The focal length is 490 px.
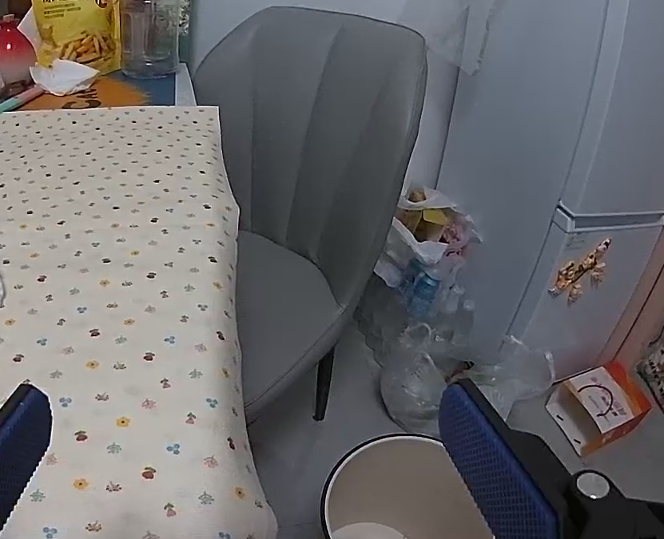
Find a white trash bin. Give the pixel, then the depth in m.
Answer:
(407, 528), 0.759 m

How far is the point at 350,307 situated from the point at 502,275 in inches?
21.57

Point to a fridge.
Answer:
(595,97)

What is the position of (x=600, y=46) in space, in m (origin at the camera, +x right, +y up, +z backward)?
(0.558, 0.423, -0.803)

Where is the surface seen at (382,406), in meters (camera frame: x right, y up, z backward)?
(0.139, -0.356, -1.254)

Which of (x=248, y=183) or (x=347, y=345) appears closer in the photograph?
(x=248, y=183)

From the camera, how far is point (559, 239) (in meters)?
1.01

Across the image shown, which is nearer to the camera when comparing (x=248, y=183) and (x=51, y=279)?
(x=51, y=279)

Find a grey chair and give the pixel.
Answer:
(316,192)

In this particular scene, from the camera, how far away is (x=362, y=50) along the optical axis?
82.5cm

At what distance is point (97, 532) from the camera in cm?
19.7

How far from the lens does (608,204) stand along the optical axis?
3.231 ft

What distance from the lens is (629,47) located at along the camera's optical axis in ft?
2.50

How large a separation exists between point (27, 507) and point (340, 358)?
1197mm

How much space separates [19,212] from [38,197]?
0.03m

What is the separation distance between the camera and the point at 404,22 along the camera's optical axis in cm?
116.7

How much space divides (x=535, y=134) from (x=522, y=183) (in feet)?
0.41

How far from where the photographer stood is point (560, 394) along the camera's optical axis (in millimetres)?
1279

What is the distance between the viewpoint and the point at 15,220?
1.309ft

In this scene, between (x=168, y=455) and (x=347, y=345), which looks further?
(x=347, y=345)
